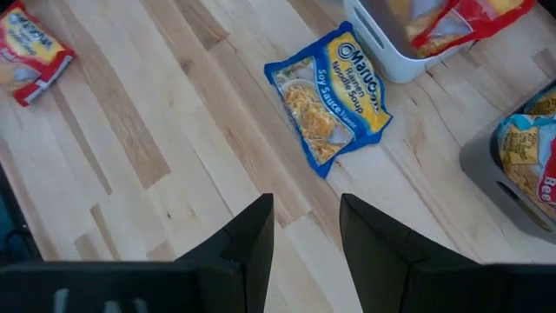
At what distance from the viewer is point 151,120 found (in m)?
0.399

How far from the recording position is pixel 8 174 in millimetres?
430

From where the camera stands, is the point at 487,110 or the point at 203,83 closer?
the point at 487,110

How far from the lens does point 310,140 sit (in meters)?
0.330

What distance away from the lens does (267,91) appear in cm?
37.5

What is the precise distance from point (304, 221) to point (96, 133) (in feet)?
1.076

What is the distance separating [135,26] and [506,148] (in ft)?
1.644

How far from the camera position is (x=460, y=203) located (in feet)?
1.046

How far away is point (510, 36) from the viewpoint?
12.94 inches

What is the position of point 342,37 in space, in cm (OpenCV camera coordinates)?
(7.4, -14.4, 33.6)

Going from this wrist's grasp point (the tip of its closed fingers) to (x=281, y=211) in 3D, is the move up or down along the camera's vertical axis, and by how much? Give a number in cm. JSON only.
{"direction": "down", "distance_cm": 4.9}

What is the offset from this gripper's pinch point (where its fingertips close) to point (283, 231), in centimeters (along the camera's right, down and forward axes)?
(-0.7, 7.3, 24.0)

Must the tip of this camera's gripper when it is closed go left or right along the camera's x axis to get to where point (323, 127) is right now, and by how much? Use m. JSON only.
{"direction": "right", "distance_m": 0.039}

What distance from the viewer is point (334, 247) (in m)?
0.337

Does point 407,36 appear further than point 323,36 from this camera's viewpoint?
No

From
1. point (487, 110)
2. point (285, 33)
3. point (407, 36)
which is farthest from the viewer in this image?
point (285, 33)

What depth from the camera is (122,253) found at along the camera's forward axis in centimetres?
38.2

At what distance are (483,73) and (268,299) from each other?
374mm

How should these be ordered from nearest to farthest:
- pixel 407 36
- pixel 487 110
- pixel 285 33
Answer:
1. pixel 407 36
2. pixel 487 110
3. pixel 285 33

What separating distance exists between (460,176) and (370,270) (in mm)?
305

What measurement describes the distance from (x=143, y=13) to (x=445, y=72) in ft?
1.417

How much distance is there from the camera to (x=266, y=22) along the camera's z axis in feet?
1.270

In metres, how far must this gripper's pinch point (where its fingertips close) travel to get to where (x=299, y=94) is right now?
0.244

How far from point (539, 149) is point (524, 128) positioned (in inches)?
0.94

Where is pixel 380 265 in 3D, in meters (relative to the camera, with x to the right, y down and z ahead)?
(0.025, 0.027, 0.071)

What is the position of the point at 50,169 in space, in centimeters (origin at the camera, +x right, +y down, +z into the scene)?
(-34.5, 1.9, 41.7)

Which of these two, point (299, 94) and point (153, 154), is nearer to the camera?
point (299, 94)
